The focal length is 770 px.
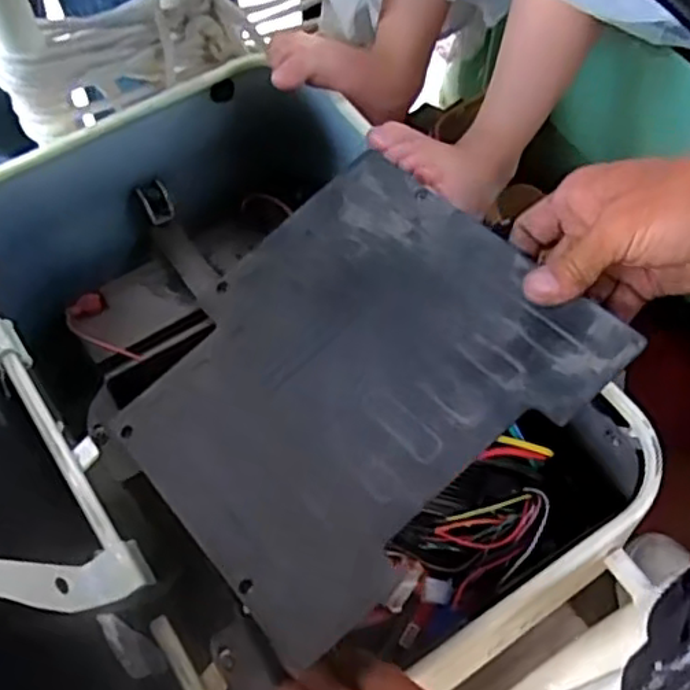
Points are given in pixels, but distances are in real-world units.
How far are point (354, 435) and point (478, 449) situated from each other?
2.75 inches

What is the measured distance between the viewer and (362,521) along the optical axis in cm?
39.3

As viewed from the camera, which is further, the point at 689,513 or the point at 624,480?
the point at 689,513

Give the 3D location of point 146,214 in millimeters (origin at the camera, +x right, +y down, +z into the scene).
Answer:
(-174, -113, 693)

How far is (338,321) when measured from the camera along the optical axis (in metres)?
0.461

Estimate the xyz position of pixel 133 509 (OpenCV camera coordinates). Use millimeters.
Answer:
(-125, 98, 457)

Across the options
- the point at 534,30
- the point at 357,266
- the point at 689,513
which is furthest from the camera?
the point at 689,513

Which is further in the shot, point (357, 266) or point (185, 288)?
point (185, 288)

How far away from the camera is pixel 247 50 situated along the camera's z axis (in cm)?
64.2

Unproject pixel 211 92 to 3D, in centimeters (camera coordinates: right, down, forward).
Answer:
(-10.7, -20.3, 64.2)

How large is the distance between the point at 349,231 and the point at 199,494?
0.187m

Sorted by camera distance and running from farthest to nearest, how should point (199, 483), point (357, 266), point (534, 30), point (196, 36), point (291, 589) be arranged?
point (196, 36) → point (534, 30) → point (357, 266) → point (199, 483) → point (291, 589)

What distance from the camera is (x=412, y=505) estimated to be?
38.8cm

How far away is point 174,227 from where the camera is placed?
70.2 cm

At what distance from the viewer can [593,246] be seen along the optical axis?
403 millimetres

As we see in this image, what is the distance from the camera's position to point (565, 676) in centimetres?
54.0

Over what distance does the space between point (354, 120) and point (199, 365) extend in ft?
0.800

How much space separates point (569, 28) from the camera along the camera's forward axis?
1.778 feet

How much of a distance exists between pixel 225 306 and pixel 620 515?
0.273m

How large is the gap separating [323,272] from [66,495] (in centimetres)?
20.3

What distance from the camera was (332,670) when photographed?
1.278 ft

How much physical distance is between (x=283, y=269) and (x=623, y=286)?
8.07 inches

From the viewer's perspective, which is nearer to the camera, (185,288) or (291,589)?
(291,589)
